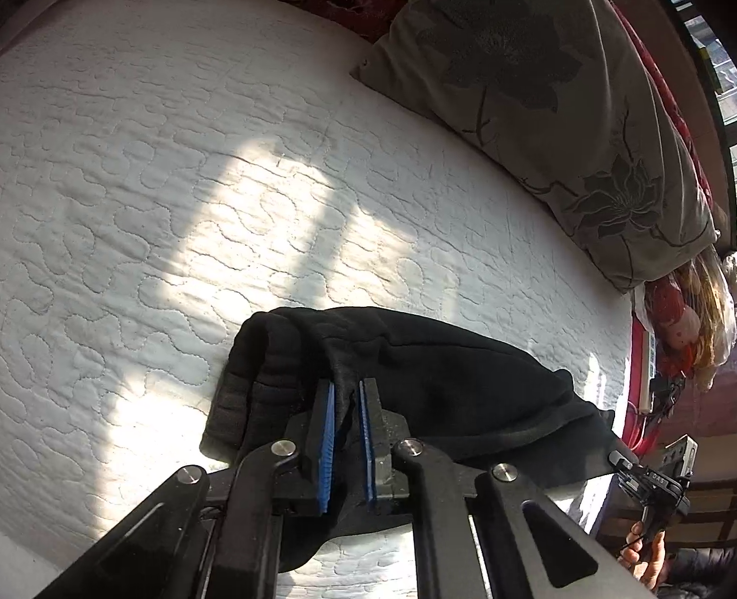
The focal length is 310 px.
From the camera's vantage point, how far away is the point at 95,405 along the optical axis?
0.099 metres

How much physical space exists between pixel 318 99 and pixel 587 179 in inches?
12.98

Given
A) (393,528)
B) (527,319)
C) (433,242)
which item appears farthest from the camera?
(527,319)

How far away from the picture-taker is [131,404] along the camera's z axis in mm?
109

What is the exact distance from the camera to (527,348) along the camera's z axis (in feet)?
0.831

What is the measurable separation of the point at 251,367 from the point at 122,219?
108 mm

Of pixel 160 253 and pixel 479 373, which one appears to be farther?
pixel 479 373

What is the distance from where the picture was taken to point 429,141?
25.2 centimetres

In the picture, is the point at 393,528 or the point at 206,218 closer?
the point at 206,218

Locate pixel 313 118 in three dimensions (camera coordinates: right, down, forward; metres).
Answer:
(-0.038, -0.133, 0.195)

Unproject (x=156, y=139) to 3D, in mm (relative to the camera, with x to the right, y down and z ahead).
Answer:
(-127, -101, 136)

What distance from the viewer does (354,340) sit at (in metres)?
0.149

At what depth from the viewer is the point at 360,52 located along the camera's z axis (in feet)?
0.834

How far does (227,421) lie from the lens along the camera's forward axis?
0.402ft

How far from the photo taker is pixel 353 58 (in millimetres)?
244

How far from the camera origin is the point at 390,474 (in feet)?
0.233

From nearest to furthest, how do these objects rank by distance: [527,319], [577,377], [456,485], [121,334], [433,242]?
[456,485] < [121,334] < [433,242] < [527,319] < [577,377]

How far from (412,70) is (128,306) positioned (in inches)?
11.18

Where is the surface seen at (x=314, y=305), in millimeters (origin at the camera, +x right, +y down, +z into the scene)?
(-31, 3, 171)

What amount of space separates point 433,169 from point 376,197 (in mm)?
75

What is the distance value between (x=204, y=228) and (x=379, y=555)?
0.237 meters

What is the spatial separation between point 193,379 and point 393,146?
21.8 cm
